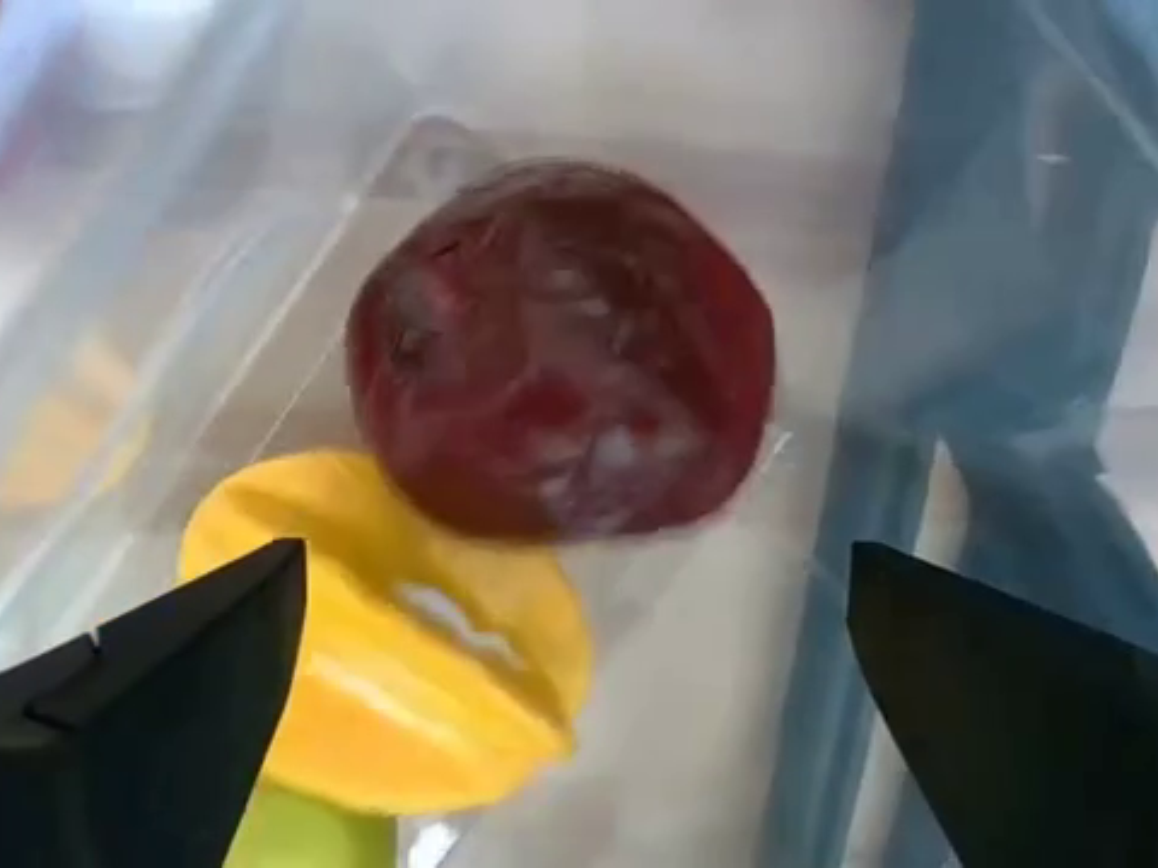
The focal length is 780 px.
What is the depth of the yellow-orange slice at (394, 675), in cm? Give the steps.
True size ~ 8.0 cm
Edges: (359, 455), (417, 814)
Apparent size = sqrt((417 - 359)**2 + (814 - 455)**2) = 364 px
Depth = focal length * true size / apparent size = 780 * 8.0 / 364 = 17.1 cm
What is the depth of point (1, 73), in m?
0.171
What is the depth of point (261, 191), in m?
0.189
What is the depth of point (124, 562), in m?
0.208
